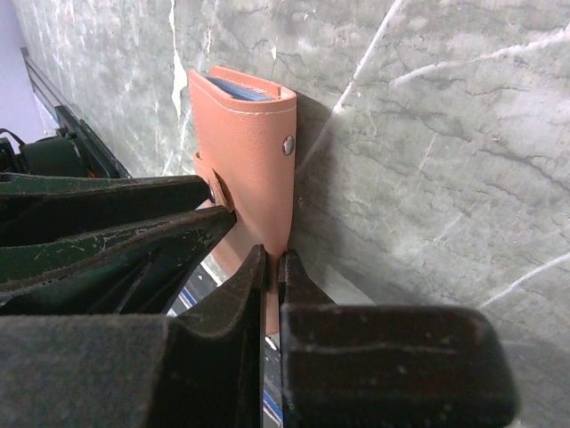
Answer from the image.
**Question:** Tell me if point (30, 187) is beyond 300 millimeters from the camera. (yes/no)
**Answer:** no

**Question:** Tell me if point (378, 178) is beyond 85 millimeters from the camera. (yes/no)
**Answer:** yes

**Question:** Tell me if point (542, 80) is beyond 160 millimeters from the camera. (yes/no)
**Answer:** no

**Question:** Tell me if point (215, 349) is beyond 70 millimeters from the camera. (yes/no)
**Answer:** no

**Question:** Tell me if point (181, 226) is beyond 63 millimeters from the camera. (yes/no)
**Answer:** yes

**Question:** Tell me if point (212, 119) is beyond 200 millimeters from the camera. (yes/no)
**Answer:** no

